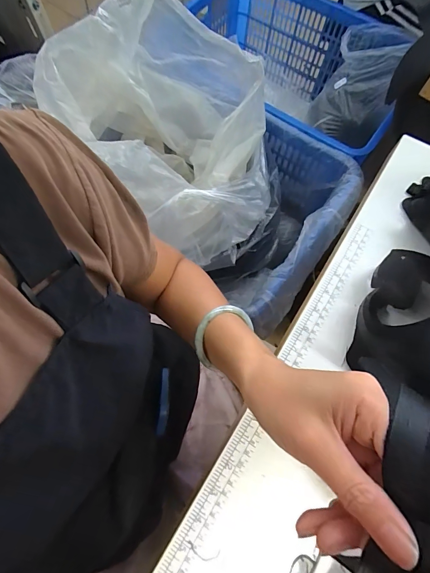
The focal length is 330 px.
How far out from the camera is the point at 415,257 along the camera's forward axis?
0.342 m

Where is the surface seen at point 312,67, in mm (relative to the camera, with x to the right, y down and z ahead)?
(287, -648, 940)

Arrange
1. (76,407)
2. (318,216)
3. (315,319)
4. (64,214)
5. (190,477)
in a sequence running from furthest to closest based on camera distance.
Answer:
1. (318,216)
2. (190,477)
3. (315,319)
4. (76,407)
5. (64,214)

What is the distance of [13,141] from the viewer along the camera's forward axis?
0.178 metres

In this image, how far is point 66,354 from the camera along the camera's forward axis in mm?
214

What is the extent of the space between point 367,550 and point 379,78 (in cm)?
90.7

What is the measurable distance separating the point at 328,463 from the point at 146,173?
1.468ft

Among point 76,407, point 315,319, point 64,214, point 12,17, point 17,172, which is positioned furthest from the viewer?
point 12,17

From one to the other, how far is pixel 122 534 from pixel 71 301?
29.0 cm

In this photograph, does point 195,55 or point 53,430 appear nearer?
point 53,430

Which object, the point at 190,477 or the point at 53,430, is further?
the point at 190,477

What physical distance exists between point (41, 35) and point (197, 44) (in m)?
0.784

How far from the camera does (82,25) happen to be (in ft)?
1.631

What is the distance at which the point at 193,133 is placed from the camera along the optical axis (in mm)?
679

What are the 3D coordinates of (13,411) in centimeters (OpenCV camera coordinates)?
(-11.7, 7.2, 19.0)

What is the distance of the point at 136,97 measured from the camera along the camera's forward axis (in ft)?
1.969

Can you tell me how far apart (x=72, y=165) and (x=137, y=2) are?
55.0cm

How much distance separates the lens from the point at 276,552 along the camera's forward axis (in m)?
0.307

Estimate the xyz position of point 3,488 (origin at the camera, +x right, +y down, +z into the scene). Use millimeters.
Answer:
(-126, 120, 197)

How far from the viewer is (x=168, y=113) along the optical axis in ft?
2.143

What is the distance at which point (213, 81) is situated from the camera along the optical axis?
67.0 cm

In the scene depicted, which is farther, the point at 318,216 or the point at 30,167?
the point at 318,216

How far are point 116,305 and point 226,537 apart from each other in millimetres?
236
